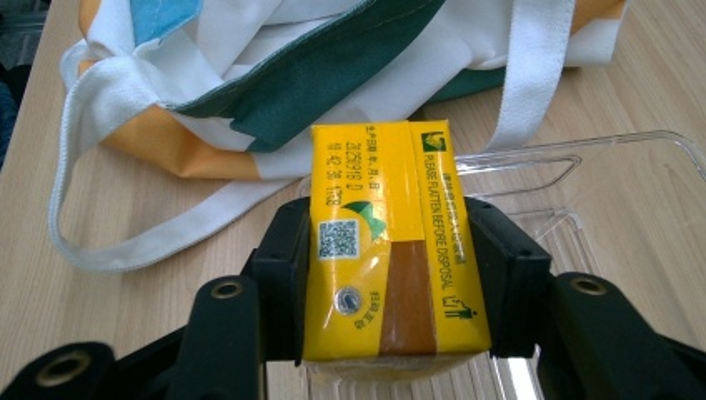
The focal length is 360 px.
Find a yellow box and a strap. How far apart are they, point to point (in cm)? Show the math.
Yellow box: at (395, 305), depth ~ 7.3 cm
Strap: at (540, 25), depth ~ 15.2 cm
Difference in the image plane ~ 11.9 cm
Depth difference = 15.2 - 7.3 = 7.9 cm
Distance = sqrt(difference in the image plane**2 + depth difference**2) = sqrt(11.9**2 + 7.9**2) = 14.3 cm
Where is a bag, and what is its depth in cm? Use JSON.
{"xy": [203, 79], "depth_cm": 19.1}
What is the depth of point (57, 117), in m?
0.24
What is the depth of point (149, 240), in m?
0.20
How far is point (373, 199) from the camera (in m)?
0.09
